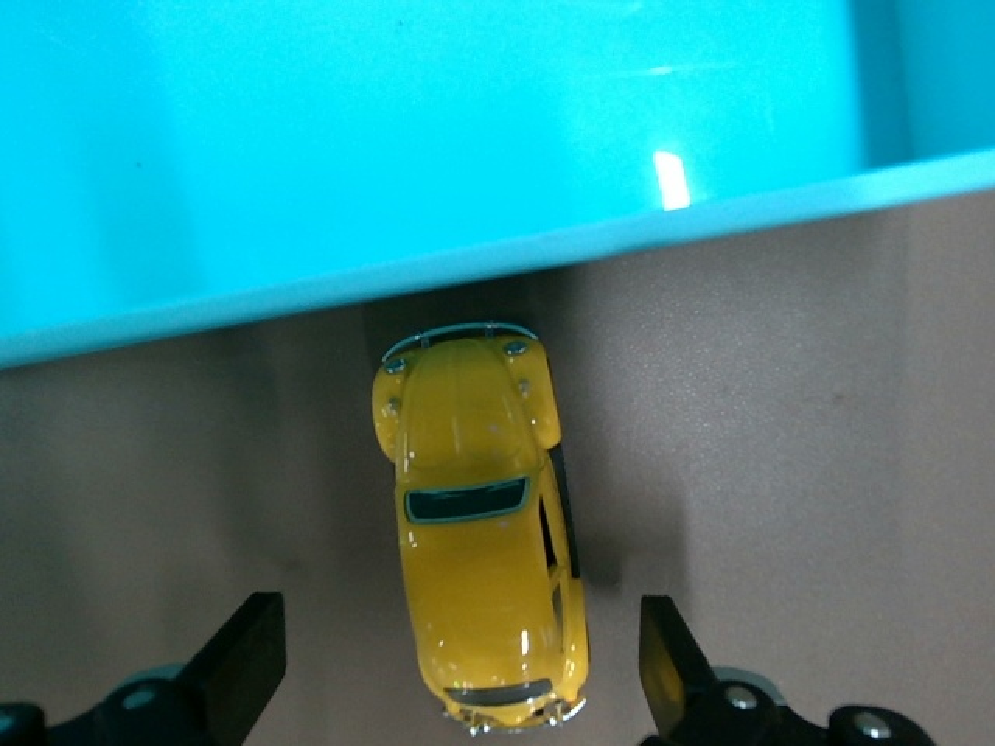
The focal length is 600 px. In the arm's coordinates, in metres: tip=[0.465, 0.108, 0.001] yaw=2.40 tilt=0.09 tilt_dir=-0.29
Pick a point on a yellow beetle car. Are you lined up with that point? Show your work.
Yellow beetle car: at (479, 536)
Spot straight below the gripper: (464, 607)
Offset right in the image: about 0.008 m
Offset up in the image: about 0.030 m
Image right, in the arm's axes = (cos(yaw), sin(yaw)) = (cos(2.40), sin(2.40)) = (-0.737, 0.675)
Image up, in the arm's axes = (-sin(yaw), cos(yaw)) = (-0.675, -0.737)
Move = offset right * image right + offset up * image up = 0.008 * (-0.737, 0.675) + 0.030 * (-0.675, -0.737) = (-0.026, -0.017) m
New position = tip + move = (0.465, 0.108) + (-0.026, -0.017) = (0.439, 0.091) m
Distance to move = sqrt((-0.026)^2 + (-0.017)^2) = 0.031 m
Lined up (within 0.02 m)? 0.031 >= 0.02, so no
